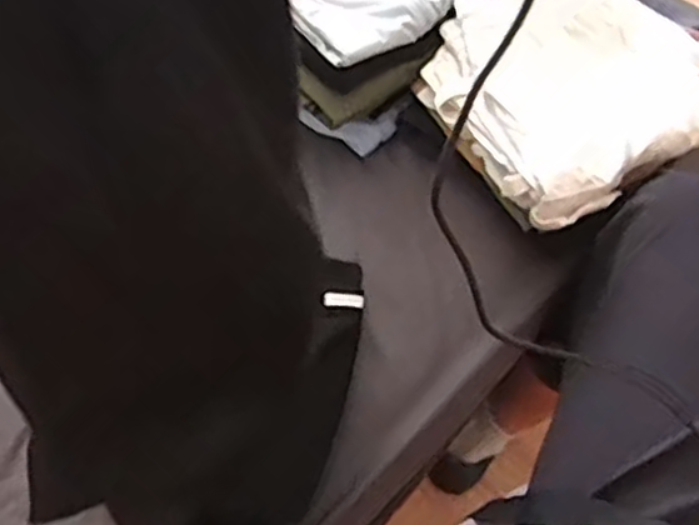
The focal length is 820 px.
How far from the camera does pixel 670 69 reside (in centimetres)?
89.8

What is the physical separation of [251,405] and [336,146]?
0.471 metres

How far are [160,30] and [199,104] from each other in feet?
0.150

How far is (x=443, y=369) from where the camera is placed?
0.846m

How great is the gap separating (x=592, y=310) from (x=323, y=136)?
39.4 cm

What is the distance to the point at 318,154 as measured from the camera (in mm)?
976

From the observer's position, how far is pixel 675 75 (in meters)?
0.894

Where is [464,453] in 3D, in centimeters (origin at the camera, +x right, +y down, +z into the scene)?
(15.6, 25.4, 111.0)

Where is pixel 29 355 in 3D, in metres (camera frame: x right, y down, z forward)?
(-0.146, 0.042, 0.383)

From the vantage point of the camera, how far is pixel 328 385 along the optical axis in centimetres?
77.2

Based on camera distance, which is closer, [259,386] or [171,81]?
[171,81]

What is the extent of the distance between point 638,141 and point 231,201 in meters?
0.602

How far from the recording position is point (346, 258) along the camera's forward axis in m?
0.896

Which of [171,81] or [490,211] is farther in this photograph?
[490,211]

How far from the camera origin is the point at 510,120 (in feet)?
2.754

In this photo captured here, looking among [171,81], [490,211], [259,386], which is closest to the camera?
[171,81]

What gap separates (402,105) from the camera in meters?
0.969

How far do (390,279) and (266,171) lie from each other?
0.426 metres

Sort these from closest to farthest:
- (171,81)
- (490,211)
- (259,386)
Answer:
(171,81)
(259,386)
(490,211)

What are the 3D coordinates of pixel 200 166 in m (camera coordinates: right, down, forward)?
(-0.075, -0.049, 0.413)

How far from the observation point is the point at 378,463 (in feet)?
2.659

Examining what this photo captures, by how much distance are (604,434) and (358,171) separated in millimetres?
408
